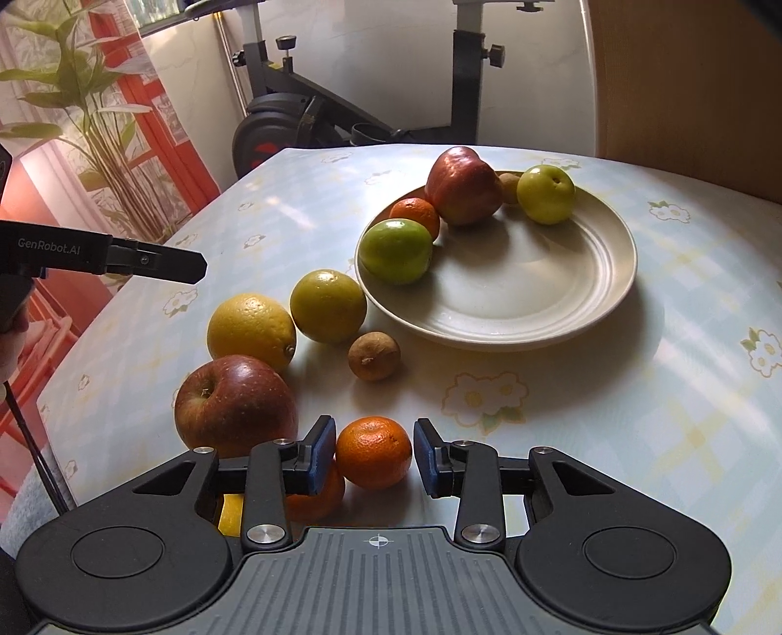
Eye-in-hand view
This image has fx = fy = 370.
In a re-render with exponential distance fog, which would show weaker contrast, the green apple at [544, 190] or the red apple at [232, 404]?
the green apple

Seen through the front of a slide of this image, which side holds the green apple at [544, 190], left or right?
right

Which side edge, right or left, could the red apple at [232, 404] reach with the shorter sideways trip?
left

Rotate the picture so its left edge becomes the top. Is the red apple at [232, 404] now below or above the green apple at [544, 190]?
above

